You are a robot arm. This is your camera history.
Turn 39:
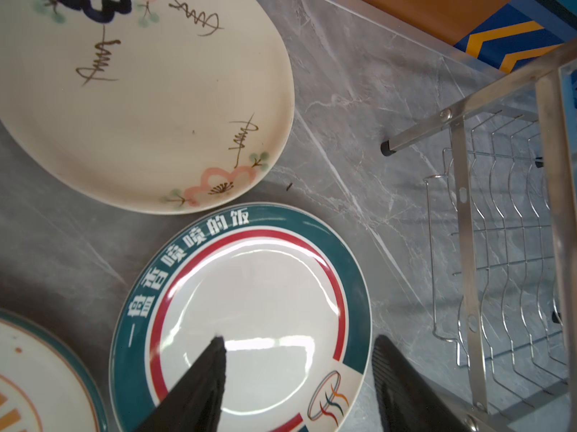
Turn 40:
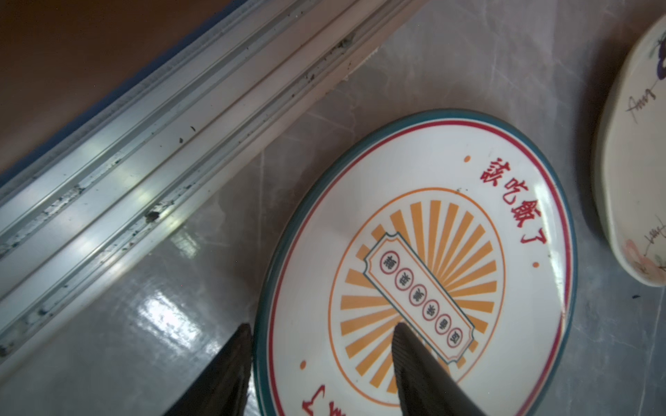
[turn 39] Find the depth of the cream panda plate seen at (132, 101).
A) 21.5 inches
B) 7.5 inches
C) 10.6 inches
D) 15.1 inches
B
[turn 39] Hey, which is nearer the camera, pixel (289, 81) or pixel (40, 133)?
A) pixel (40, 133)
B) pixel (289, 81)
A
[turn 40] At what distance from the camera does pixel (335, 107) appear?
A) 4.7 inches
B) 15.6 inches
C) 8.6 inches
A
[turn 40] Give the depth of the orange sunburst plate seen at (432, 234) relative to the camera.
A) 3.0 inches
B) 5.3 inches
B
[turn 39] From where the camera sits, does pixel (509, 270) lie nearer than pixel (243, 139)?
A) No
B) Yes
A
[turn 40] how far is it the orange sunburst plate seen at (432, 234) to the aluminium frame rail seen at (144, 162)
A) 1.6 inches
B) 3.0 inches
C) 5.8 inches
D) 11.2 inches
C
